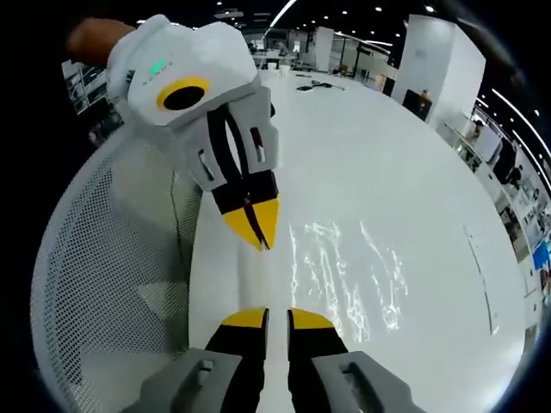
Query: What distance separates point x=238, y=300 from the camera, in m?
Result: approx. 0.185 m
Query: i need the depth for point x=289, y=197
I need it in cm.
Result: approx. 27.8 cm
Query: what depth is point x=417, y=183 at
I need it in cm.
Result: approx. 33.6 cm
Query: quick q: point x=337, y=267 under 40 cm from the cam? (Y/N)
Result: Y
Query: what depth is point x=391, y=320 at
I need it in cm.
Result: approx. 17.1 cm
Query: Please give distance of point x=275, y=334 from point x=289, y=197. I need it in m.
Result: approx. 0.194 m
